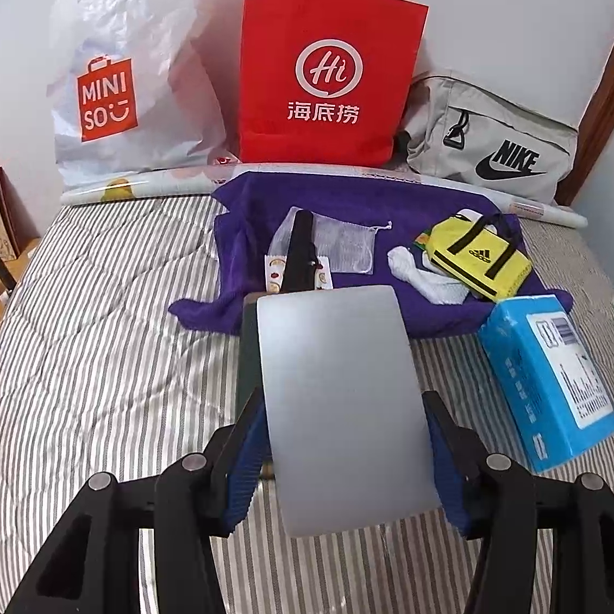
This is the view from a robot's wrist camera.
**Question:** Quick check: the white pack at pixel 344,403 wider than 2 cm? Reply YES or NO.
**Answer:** YES

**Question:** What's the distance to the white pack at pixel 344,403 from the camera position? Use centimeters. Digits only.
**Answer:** 9.9

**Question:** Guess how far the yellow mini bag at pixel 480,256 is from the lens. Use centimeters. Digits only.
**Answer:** 32.2

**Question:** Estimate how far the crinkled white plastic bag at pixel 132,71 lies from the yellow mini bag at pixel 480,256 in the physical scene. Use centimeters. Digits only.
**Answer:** 43.7

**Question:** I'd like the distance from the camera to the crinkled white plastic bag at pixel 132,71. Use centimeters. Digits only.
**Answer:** 24.1

